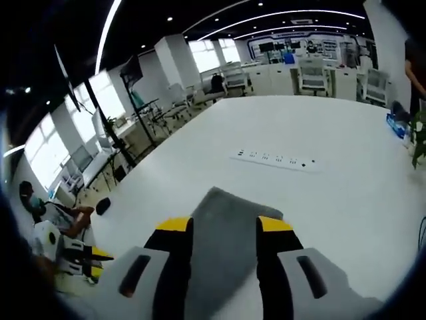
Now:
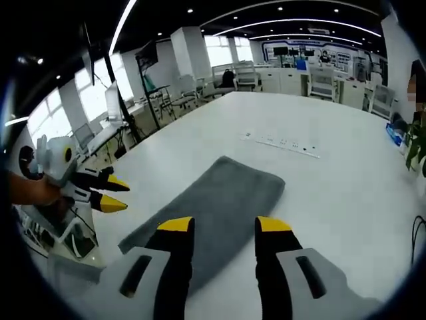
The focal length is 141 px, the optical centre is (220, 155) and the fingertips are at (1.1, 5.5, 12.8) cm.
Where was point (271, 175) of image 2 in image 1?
[268, 207]
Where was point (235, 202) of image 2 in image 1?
[232, 239]
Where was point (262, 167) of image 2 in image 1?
[258, 197]
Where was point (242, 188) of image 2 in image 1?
[238, 224]
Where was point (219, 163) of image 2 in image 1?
[210, 196]
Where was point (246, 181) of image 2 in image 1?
[241, 216]
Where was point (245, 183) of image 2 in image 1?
[240, 218]
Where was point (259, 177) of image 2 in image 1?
[255, 210]
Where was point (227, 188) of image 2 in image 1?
[222, 224]
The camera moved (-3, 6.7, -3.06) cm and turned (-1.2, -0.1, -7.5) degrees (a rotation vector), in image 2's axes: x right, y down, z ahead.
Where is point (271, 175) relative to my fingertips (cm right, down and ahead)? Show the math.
Match in image 1: (268, 207)
Lens distortion: too large to triangulate
Depth ≈ 29.6 cm
Right of the camera ≈ 11.2 cm
Down from the camera ≈ 4.3 cm
From the fingertips = (right, down, depth) - fingertips = (11.2, 4.3, 29.6) - (1.1, 5.5, 12.8) = (10.1, -1.2, 16.8) cm
Would closing now pinch that exact spot? no
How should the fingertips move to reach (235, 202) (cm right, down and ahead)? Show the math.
Match in image 1: (232, 239)
Lens distortion: too large to triangulate
Depth ≈ 28.0 cm
Right of the camera ≈ 3.0 cm
Down from the camera ≈ 9.7 cm
From the fingertips = (right, down, depth) - fingertips = (3.0, 9.7, 28.0) - (1.1, 5.5, 12.8) = (1.9, 4.2, 15.2) cm
Would closing now pinch that exact spot? no
